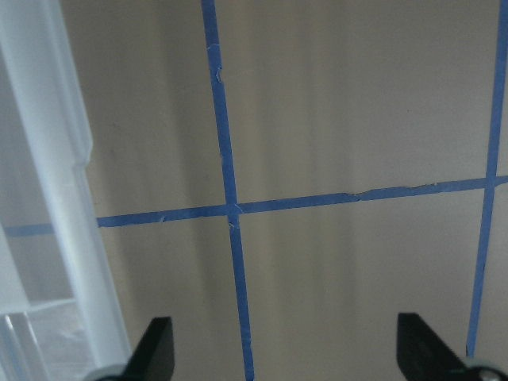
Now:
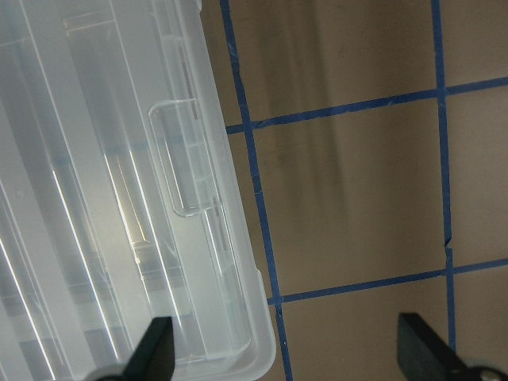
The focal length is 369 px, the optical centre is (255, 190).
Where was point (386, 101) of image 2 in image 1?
[158, 217]
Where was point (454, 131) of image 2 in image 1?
[252, 257]
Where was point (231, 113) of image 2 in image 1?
out of view
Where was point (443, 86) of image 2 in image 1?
[234, 202]
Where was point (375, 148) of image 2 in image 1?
[147, 273]
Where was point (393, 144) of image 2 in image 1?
[171, 268]
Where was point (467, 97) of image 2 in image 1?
[268, 217]
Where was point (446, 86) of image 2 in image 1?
[239, 202]
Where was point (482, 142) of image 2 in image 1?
[290, 272]
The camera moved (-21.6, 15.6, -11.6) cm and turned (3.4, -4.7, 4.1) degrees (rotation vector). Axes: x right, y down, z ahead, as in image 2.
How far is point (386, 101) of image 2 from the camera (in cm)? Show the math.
In image 1: (158, 217)
Lens distortion: small
With the camera's turn undone = (158, 217) rotated by (-3.4, 4.7, -4.1) degrees = (192, 244)
Disparity in x = 192 − 386 = -194 px
Pixels from centre = 192 − 255 = -63 px
Depth = (focal length × move right − pixels from centre × move ahead) ÷ disparity = (369 × (-21.6) − (-63) × (-11.6)) ÷ (-194) = (-7970.4 − 730.8) ÷ (-194) = -8701.2 ÷ (-194) = 44.9 cm
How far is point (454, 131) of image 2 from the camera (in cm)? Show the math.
In image 1: (252, 257)
Lens distortion: small
With the camera's turn undone = (252, 257) rotated by (-3.4, 4.7, -4.1) degrees = (288, 279)
Disparity in x = 288 − 454 = -166 px
Pixels from centre = 288 − 255 = 33 px
Depth = (focal length × move right − pixels from centre × move ahead) ÷ disparity = (369 × (-21.6) − 33 × (-11.6)) ÷ (-166) = (-7970.4 − (-382.8)) ÷ (-166) = -7587.6 ÷ (-166) = 45.7 cm
